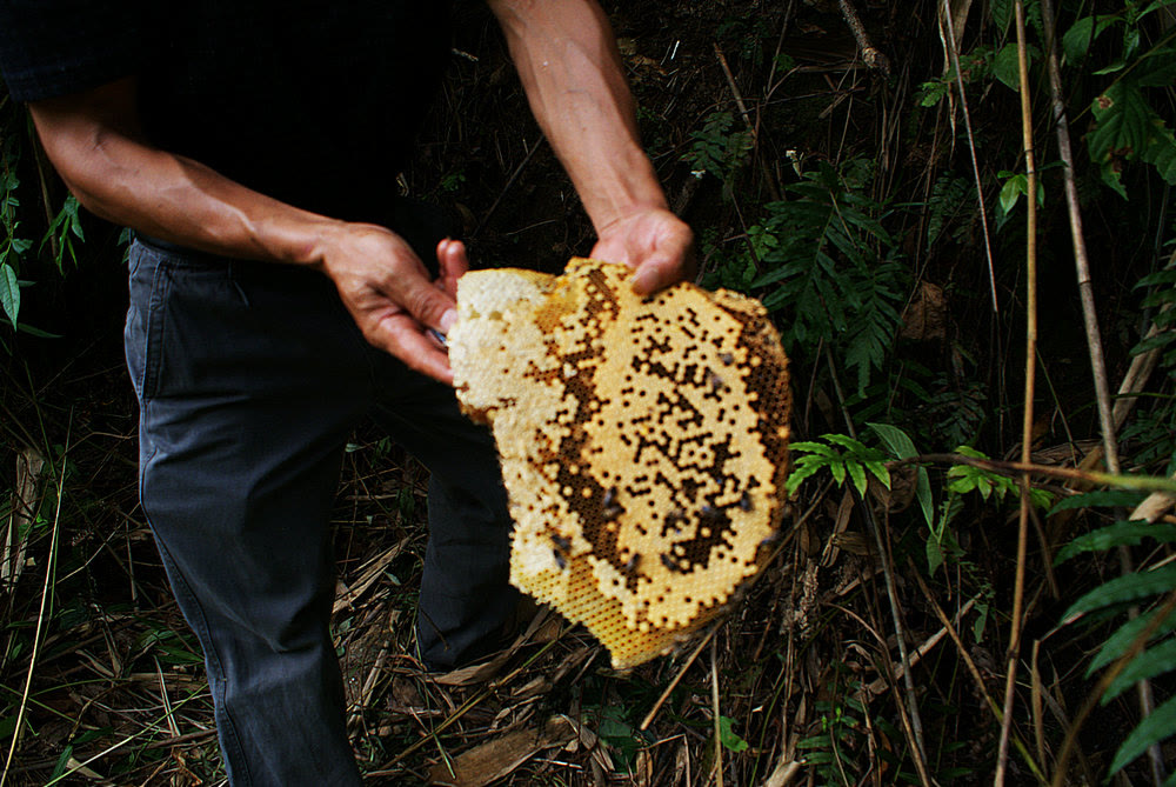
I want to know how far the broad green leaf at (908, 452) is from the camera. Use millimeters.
It's roughly 716 mm from the lens.

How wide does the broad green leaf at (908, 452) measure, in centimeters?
The broad green leaf at (908, 452): about 3.5 cm.

